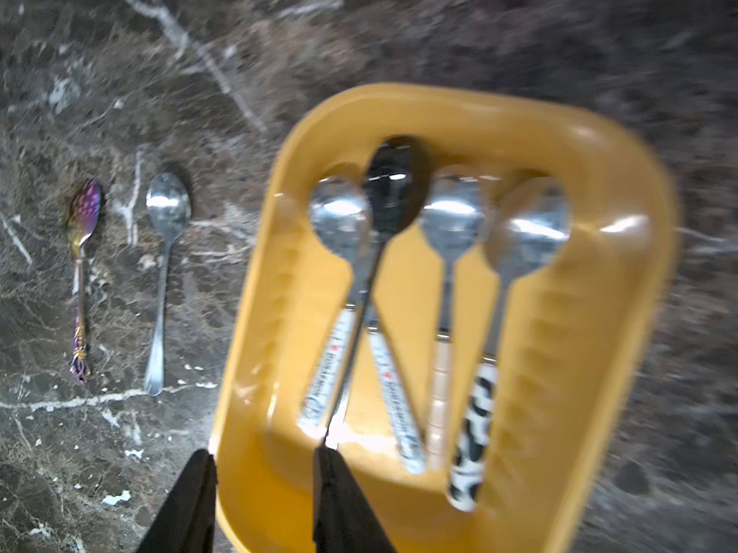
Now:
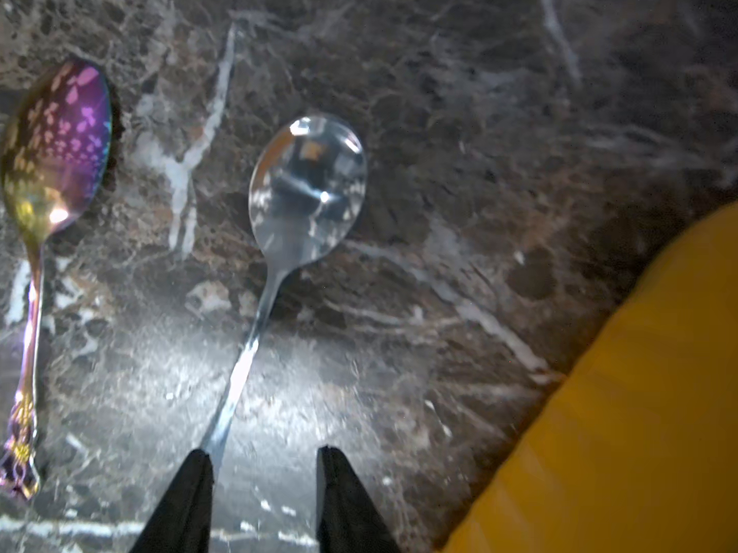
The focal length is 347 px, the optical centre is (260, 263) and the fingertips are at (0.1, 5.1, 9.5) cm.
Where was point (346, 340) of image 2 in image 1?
[204, 268]
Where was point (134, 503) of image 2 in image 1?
[130, 378]
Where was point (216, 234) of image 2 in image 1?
[144, 233]
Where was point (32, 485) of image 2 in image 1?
[86, 376]
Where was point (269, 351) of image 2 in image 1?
[174, 282]
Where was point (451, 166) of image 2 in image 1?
[227, 179]
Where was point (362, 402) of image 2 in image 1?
[218, 298]
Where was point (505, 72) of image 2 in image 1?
[236, 136]
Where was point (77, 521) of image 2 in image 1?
[107, 394]
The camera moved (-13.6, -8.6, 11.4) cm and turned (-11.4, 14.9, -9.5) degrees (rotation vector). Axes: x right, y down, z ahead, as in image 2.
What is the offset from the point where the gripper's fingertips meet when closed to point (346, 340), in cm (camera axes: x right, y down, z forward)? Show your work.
Same point in image 1: (204, 268)
Lens distortion: small
Corrected for the turn = (204, 268) rotated by (11.4, -14.9, 9.5) degrees = (109, 177)
Disparity in x = 109 - 346 = -237 px
Pixels from centre = 109 - 260 = -151 px
Depth = (focal length * move right - pixels from centre * move ahead) / disparity = (347 * (-13.6) - (-151) * 11.4) / (-237) = (-4719.2 - (-1721.4)) / (-237) = -2997.8 / (-237) = 12.6 cm
Right of the camera: about 3.2 cm
Down from the camera: about 2.6 cm
From the fingertips = (right, down, depth) - fingertips = (3.2, 2.6, 12.6) - (0.1, 5.1, 9.5) = (3.1, -2.5, 3.1) cm
Would closing now pinch that exact spot? no
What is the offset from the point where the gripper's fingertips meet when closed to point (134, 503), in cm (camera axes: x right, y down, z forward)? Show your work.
Same point in image 1: (130, 378)
Lens distortion: small
Corrected for the turn = (130, 378) rotated by (11.4, -14.9, 9.5) degrees = (7, 284)
Disparity in y = 284 - 503 = -219 px
Pixels from centre = 284 - 263 = 21 px
Depth = (focal length * move down - pixels from centre * move ahead) / disparity = (347 * (-8.6) - 21 * 11.4) / (-219) = (-2984.2 - 239.4) / (-219) = -3223.6 / (-219) = 14.7 cm
Right of the camera: about -5.3 cm
Down from the camera: about 9.5 cm
From the fingertips = (right, down, depth) - fingertips = (-5.3, 9.5, 14.7) - (0.1, 5.1, 9.5) = (-5.4, 4.4, 5.2) cm
Would closing now pinch that exact spot? no
